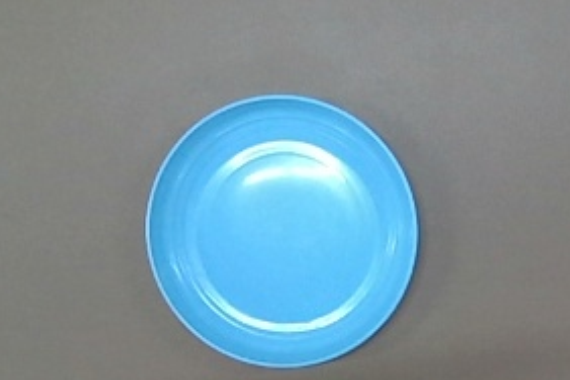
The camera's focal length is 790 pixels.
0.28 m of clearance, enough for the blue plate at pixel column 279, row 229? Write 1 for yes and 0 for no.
1
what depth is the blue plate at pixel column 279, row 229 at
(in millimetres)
586
